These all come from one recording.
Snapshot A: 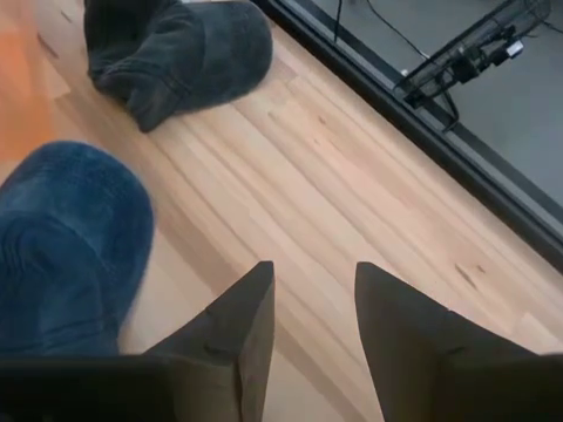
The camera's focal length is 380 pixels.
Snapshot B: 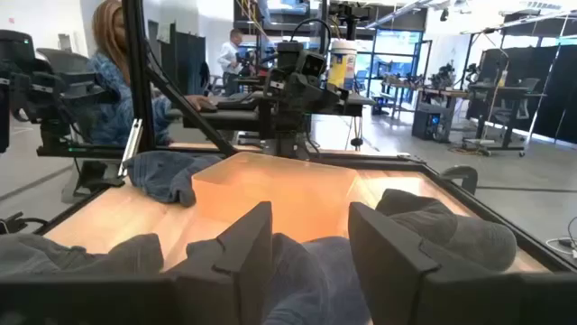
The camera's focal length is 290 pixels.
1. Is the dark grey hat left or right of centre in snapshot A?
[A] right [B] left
B
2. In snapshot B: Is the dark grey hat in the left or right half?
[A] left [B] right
B
